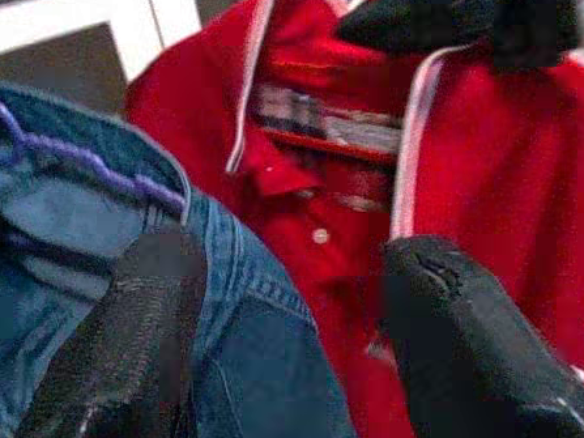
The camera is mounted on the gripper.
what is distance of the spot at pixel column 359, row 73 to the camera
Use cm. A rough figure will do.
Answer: Somewhere near 30 cm.
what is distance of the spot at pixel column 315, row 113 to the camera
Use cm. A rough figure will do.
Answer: Somewhere near 32 cm.
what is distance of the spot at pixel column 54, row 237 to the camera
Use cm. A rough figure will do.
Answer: Somewhere near 30 cm.
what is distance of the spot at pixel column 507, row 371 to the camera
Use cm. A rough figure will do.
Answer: Somewhere near 6 cm.
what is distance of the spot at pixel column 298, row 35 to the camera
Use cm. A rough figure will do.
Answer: Somewhere near 31 cm.
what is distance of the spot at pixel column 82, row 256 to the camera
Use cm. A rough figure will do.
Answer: Somewhere near 30 cm.
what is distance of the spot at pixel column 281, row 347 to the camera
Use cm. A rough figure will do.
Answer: Depth: 30 cm.
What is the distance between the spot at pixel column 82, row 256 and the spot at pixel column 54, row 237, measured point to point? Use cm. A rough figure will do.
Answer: Roughly 2 cm in a straight line.
